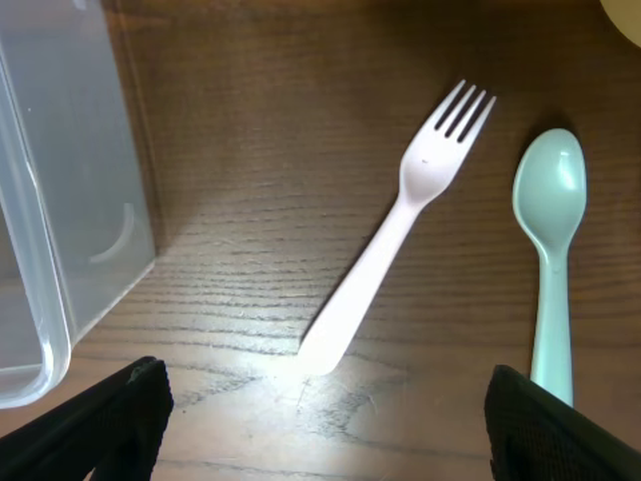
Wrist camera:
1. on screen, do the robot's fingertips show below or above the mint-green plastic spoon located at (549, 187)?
Below
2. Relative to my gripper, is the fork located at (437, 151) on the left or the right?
Right
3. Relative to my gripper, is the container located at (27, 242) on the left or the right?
Left
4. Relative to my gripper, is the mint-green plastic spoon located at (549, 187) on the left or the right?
Right
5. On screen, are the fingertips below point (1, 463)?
No
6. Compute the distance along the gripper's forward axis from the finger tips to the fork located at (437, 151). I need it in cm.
13 cm
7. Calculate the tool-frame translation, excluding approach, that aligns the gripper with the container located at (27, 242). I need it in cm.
Left 8 cm; up 2 cm
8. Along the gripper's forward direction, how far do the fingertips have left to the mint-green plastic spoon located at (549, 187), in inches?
5 in
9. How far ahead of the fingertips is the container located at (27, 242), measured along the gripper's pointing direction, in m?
0.03 m
